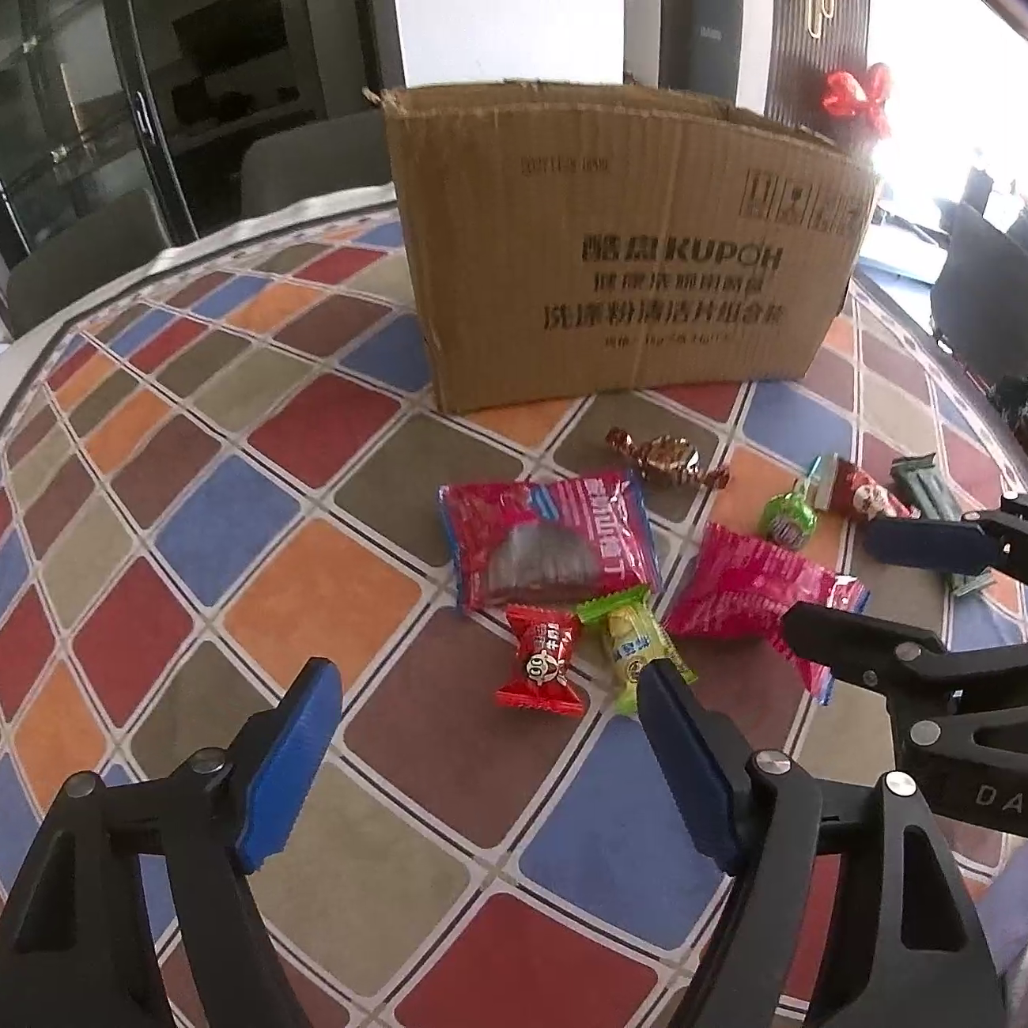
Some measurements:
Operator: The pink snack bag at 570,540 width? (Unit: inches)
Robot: 1.9 in
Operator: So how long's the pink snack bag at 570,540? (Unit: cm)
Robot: 7.9 cm
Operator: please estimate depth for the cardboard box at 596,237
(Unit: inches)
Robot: 6.4 in
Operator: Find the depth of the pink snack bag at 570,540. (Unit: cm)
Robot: 18.1 cm
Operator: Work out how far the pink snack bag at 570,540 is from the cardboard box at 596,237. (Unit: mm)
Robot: 121 mm
